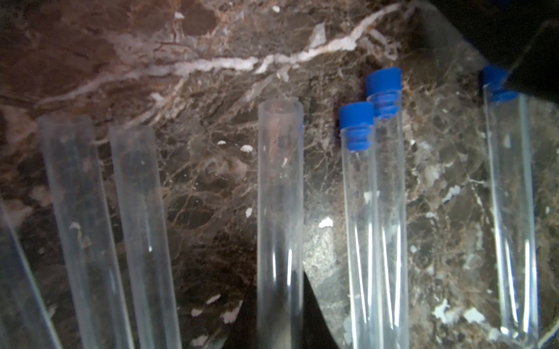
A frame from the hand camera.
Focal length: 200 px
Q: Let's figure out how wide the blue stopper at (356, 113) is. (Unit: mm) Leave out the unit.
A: 14
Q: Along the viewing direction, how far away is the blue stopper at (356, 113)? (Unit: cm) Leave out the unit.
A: 9.2
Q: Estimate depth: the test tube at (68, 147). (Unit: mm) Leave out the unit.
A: 81
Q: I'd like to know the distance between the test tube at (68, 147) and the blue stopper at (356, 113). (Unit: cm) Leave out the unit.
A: 12.6
